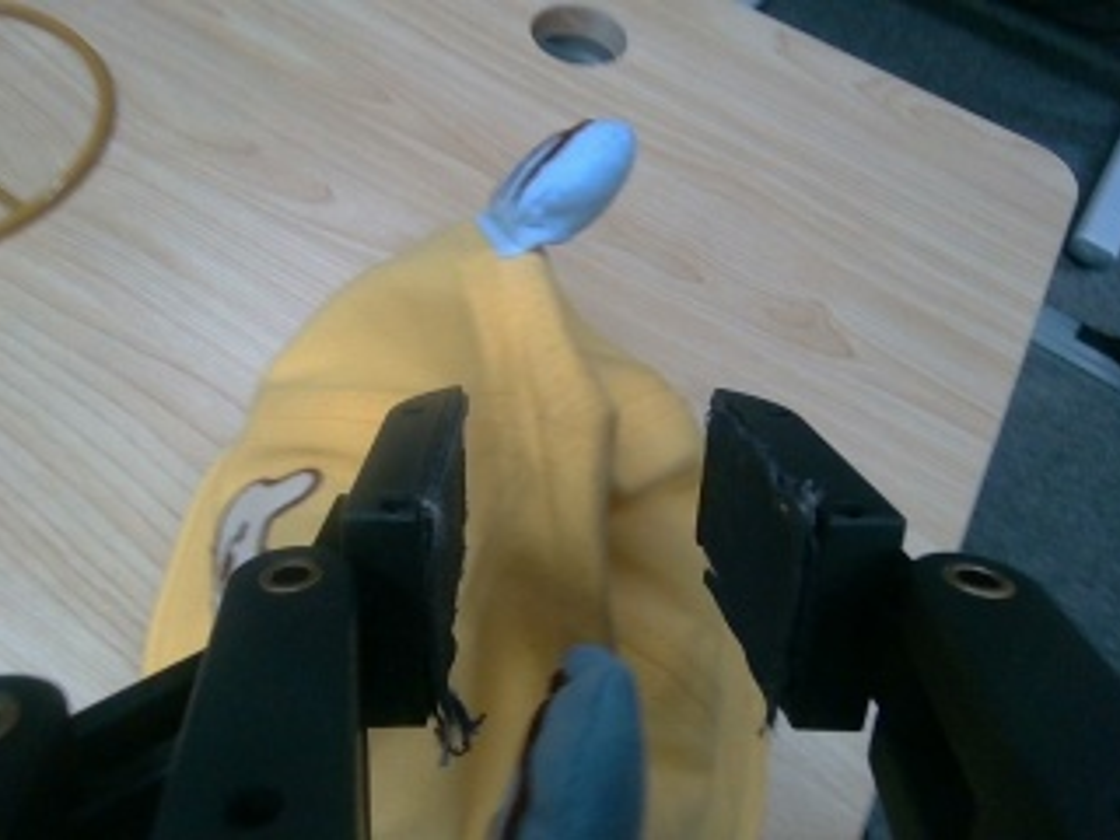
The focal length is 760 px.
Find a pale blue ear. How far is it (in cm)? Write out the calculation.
Position in the image: (558, 187)
Opposite edges: (490, 243), (632, 130)
Apparent size = √((632 − 490)² + (243 − 130)²) = 181 px
Actual size ≈ 3.6 cm
Distance = focal length × actual size ÷ apparent size = 760 × 3.6 ÷ 181 = 15.1 cm
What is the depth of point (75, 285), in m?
0.284
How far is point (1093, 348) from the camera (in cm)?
112.4
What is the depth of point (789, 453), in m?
0.085
